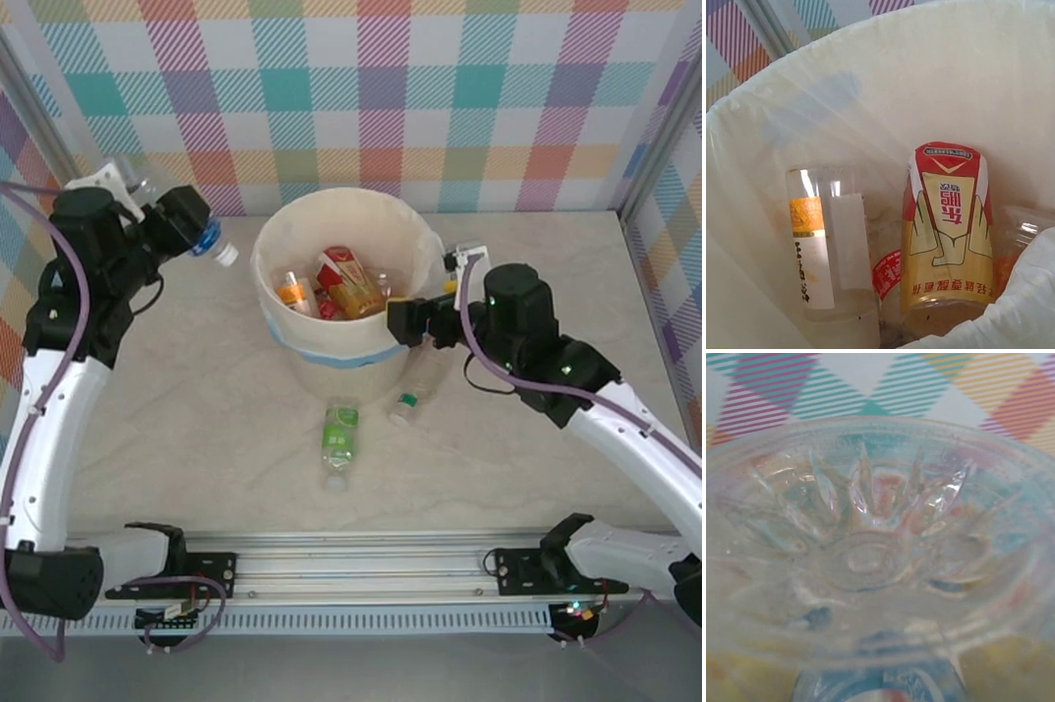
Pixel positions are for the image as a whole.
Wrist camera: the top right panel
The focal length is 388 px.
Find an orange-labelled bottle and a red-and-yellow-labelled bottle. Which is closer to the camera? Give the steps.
Orange-labelled bottle: at (821, 268), depth ~ 28.5 cm
Red-and-yellow-labelled bottle: at (949, 234), depth ~ 25.6 cm
Comparison: 25.6 < 28.5
Closer to the camera: red-and-yellow-labelled bottle
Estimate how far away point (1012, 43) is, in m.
0.246
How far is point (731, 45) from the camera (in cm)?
71.2
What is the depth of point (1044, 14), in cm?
21.4
